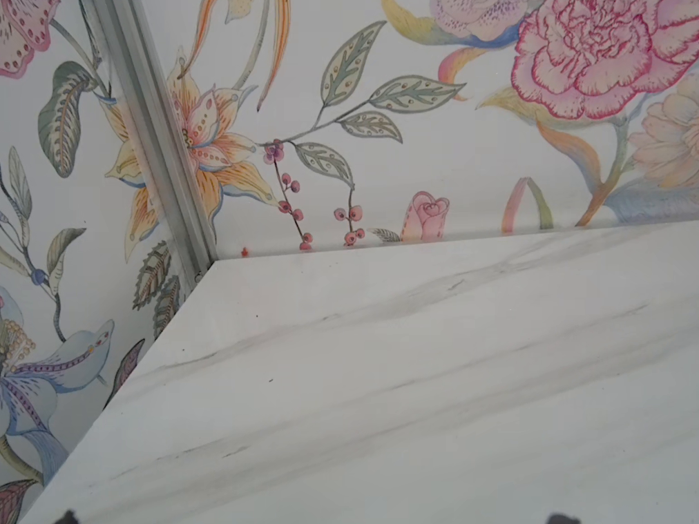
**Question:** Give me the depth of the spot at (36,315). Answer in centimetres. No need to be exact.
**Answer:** 35 cm

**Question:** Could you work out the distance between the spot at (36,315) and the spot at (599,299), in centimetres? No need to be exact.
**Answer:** 44 cm

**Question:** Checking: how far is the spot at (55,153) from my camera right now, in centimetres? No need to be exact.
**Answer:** 38 cm

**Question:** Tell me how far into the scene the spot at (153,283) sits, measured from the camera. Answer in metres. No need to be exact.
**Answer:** 0.50 m

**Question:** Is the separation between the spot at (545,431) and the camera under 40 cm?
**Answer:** yes

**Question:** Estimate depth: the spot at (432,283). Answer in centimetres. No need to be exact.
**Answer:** 42 cm

